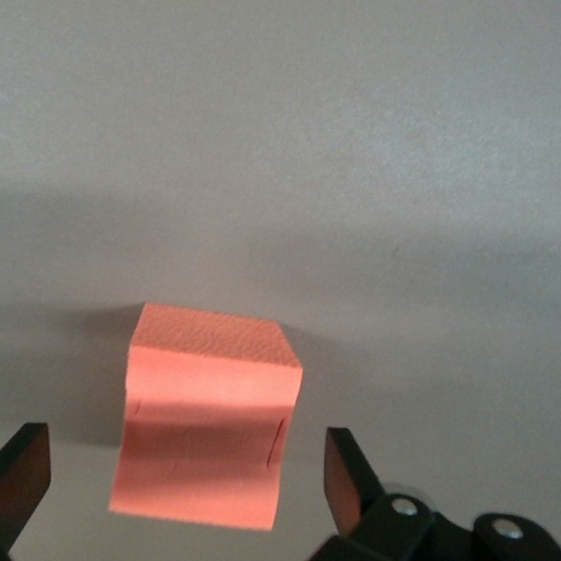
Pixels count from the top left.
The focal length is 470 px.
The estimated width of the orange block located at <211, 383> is 2 in.
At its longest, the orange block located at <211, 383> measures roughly 3 in.
